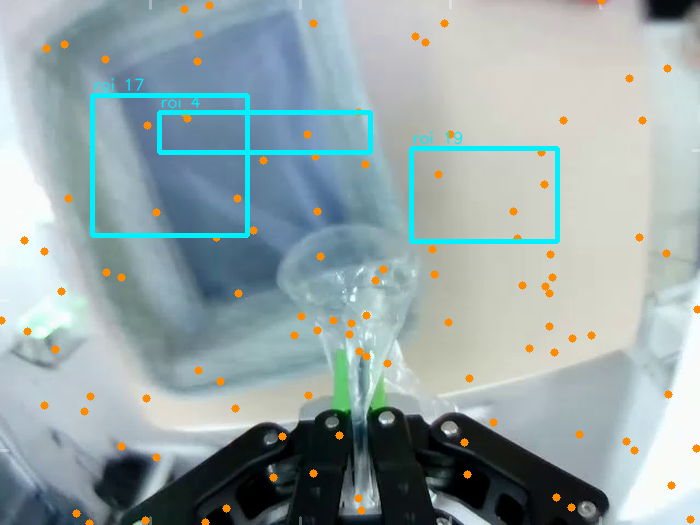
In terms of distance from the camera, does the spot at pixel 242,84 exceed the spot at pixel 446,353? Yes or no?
no

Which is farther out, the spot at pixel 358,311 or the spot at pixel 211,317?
the spot at pixel 211,317

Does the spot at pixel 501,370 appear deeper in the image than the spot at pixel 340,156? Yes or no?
yes

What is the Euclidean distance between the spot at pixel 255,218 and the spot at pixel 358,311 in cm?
20.5 cm

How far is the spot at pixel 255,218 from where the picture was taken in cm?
32.3 cm

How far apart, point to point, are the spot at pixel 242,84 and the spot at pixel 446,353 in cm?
30.5 cm

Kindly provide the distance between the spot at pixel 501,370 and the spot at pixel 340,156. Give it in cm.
26.9 cm

